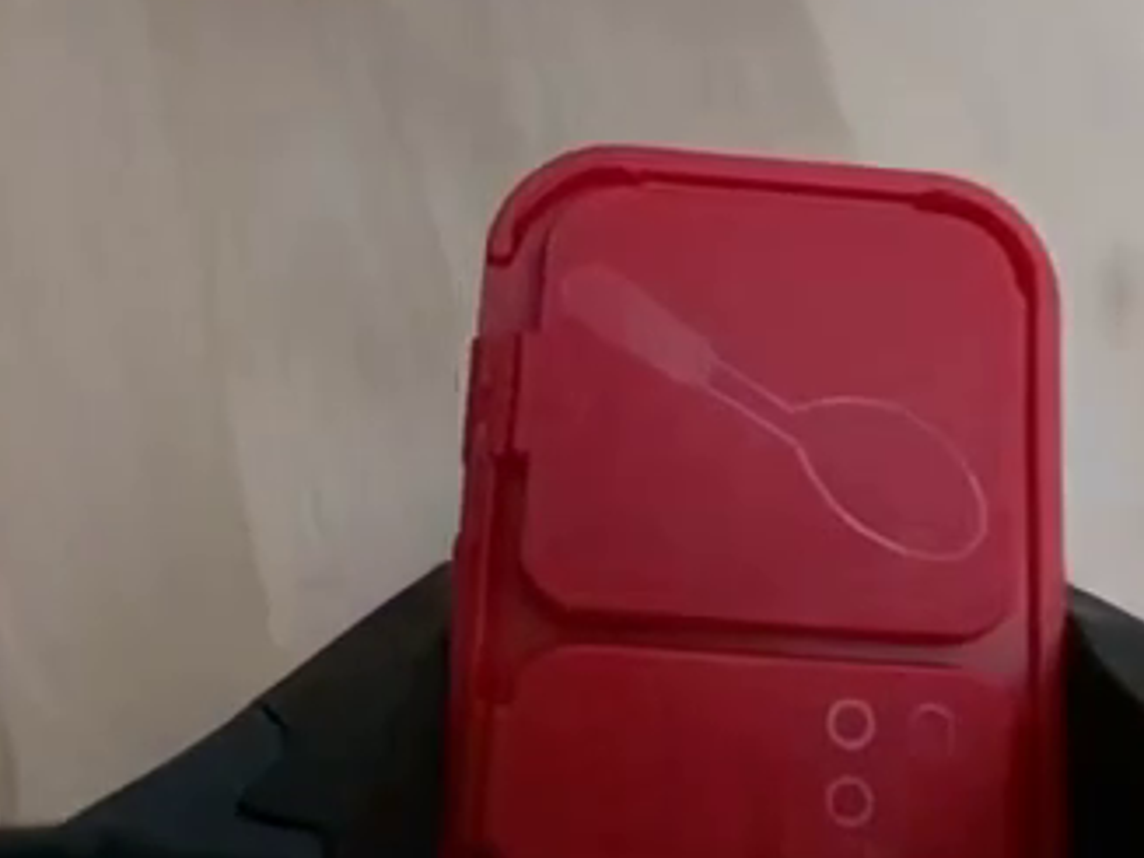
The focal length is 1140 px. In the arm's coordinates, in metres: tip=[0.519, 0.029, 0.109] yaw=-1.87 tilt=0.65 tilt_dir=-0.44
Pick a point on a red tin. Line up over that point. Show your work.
Red tin: pixel (757, 618)
Spot straight below the gripper: (740, 604)
Offset right in the picture ≈ -0.004 m
Offset up in the picture ≈ -0.003 m
Picture right, in the arm's axes = (cos(yaw), sin(yaw)) = (cos(-1.87), sin(-1.87)) = (-0.295, -0.956)
Picture up, in the arm's axes = (-sin(yaw), cos(yaw)) = (0.956, -0.295)
Move = offset right * picture right + offset up * picture up = -0.004 * (-0.295, -0.956) + (-0.003) * (0.956, -0.295) = (-0.002, 0.005) m
New position = tip + move = (0.519, 0.029) + (-0.002, 0.005) = (0.517, 0.034) m
Length of the move = sqrt((-0.002)^2 + 0.005^2) = 0.005 m
Lined up before the move (within 0.02 m)? 0.005 < 0.02, so yes
